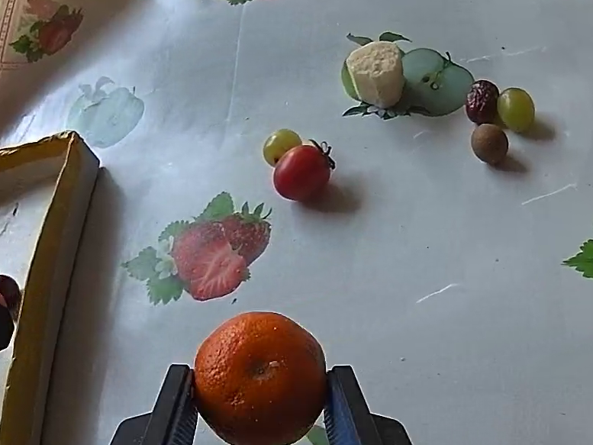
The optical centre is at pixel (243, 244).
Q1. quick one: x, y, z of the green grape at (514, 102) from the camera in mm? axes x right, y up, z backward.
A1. (148, 89, -230)

